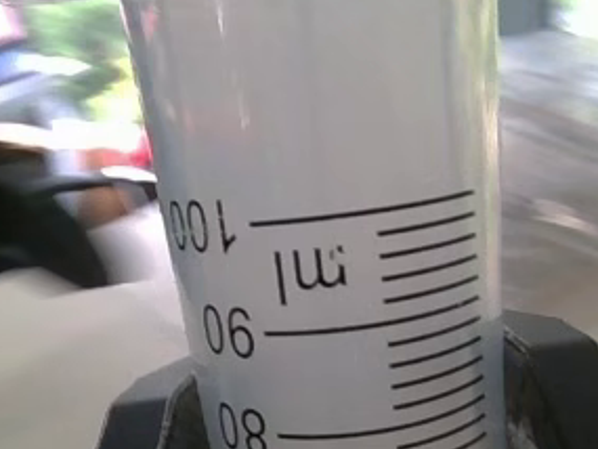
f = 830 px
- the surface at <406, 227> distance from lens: 8 cm
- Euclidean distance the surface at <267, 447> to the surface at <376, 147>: 3 cm
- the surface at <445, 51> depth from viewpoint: 8 cm
